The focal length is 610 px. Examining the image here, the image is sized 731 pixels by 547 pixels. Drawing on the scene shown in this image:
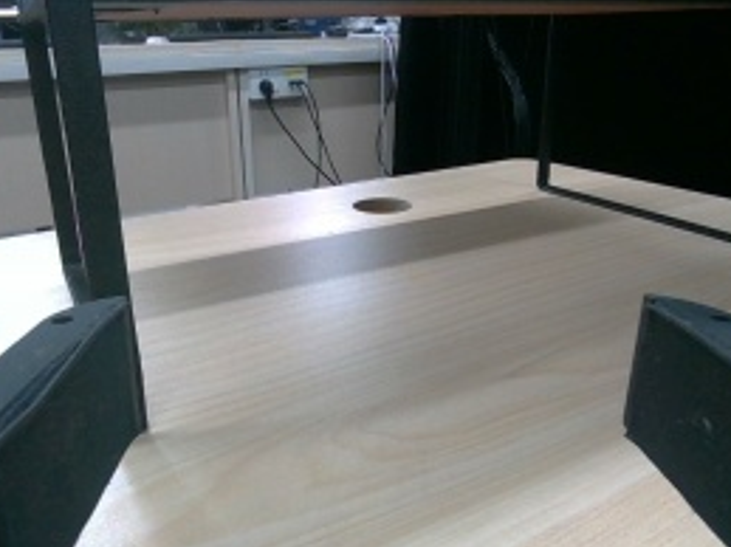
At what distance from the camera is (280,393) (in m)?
0.18

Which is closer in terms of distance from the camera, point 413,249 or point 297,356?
point 297,356

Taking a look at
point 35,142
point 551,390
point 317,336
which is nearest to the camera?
point 551,390

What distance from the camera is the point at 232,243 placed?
319 mm

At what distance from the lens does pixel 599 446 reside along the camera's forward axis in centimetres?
16.3

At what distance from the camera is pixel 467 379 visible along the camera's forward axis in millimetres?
194

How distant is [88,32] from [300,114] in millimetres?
1447

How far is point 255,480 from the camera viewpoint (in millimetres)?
148

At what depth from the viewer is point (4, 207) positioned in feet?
4.11

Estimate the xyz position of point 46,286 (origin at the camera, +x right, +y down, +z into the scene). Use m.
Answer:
(-0.140, 0.006, 0.260)

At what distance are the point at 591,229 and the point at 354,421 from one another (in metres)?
0.23

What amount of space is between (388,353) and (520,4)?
126 mm

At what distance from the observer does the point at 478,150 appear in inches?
55.07

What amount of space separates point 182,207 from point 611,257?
1.28 meters

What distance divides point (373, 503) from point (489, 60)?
1315 millimetres

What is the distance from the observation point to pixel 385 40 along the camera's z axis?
5.194 ft

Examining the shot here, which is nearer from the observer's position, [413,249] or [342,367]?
[342,367]

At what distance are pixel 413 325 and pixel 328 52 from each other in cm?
139.7

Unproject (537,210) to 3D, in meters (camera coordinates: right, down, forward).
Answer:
(0.106, -0.039, 0.387)

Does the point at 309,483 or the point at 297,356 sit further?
the point at 297,356

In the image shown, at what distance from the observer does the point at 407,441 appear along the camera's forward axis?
0.16 m

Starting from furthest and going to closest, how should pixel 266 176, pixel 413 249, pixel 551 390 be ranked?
pixel 266 176 > pixel 413 249 > pixel 551 390

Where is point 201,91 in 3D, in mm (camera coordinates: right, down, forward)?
(-375, -415, 1387)
